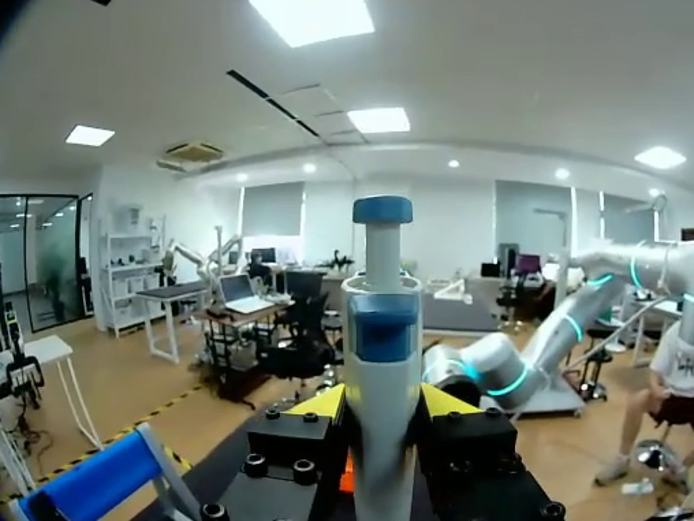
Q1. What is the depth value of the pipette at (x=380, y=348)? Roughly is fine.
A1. About 8 cm.

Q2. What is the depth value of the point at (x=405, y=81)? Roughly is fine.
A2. About 206 cm.

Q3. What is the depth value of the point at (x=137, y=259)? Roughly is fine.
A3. About 388 cm.

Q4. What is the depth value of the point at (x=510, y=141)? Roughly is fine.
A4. About 302 cm.

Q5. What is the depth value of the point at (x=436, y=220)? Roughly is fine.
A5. About 499 cm.

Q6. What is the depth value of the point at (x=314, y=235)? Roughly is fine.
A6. About 562 cm.

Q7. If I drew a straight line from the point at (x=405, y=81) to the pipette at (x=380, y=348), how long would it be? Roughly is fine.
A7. My estimate is 253 cm.

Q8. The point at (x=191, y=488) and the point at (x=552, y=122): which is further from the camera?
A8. The point at (x=552, y=122).

